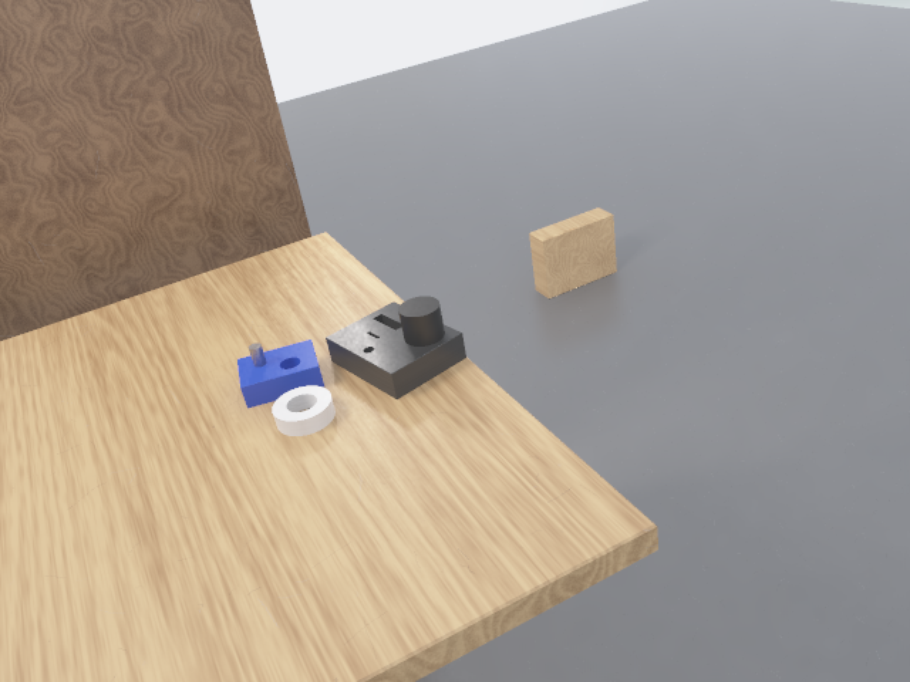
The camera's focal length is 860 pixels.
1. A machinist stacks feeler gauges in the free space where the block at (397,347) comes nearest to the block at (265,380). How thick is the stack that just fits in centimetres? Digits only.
1.5
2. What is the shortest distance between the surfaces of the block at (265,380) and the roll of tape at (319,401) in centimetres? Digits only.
1.8
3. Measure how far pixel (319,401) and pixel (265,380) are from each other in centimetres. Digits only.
7.5
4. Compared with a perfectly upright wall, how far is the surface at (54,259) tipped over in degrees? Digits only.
0
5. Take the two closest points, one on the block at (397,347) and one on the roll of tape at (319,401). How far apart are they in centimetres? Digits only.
4.9
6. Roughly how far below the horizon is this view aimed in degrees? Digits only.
31
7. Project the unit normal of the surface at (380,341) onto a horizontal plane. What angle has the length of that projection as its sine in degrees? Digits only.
3
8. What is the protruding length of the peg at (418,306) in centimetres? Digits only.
3.7
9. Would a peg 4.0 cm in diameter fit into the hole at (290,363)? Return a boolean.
false
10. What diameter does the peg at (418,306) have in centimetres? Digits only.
4.5
